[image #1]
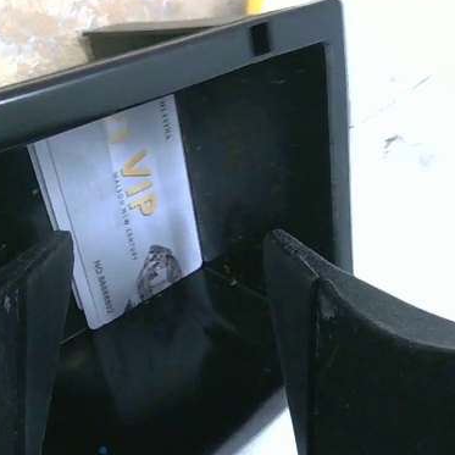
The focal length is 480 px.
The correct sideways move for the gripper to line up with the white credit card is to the left.
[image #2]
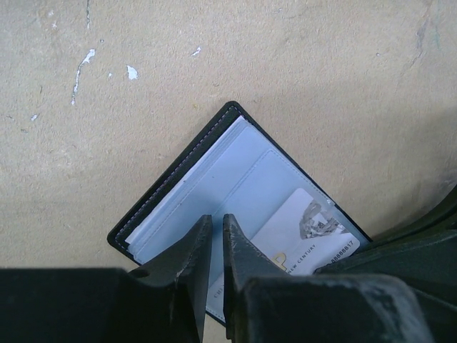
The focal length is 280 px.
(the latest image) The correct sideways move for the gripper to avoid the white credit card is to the left.
